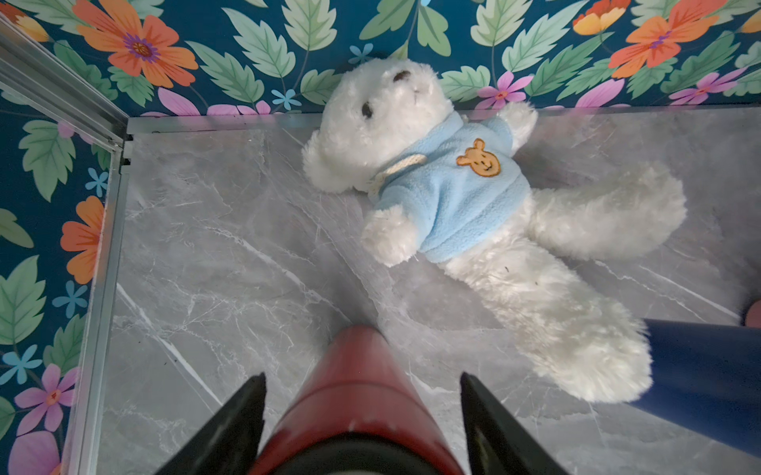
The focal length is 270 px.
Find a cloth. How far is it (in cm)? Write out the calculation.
Location: (458, 189)
Endpoints: (420, 140), (492, 231)
Span in the image = √((492 − 420)² + (231 − 140)²) = 116 px
Real span ≈ 8.5 cm
Distance = focal length × real span ÷ span in the image = 270 × 8.5 ÷ 116 = 19.8 cm
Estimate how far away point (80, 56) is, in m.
0.252
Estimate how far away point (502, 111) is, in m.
0.256
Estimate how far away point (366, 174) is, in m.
0.229
